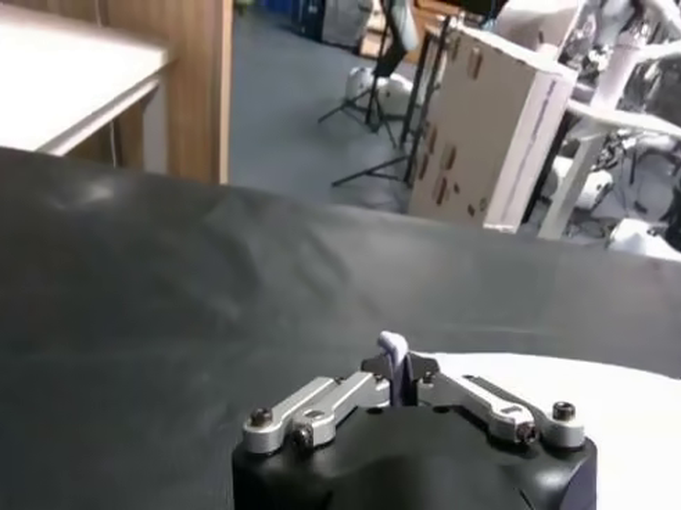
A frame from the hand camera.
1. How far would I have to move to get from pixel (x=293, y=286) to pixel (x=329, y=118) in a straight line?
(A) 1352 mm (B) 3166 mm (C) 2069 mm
B
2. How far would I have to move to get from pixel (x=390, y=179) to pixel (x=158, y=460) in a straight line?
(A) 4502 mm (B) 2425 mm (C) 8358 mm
B
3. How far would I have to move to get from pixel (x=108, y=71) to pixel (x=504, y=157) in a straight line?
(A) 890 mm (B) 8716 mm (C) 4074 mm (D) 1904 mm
A
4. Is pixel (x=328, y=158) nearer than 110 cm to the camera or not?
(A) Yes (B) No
B
